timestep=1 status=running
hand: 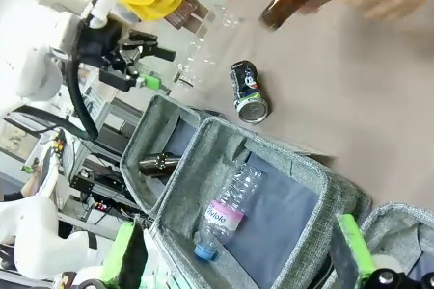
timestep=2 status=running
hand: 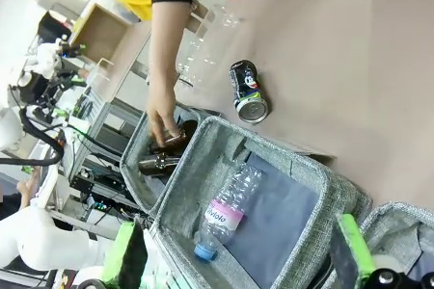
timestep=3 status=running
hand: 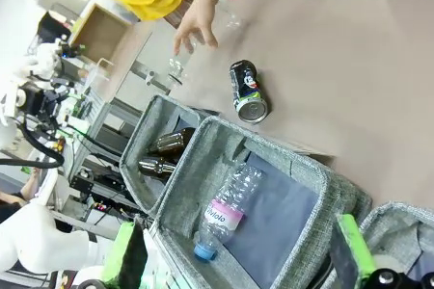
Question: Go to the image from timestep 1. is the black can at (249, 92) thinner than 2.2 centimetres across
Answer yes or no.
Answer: no

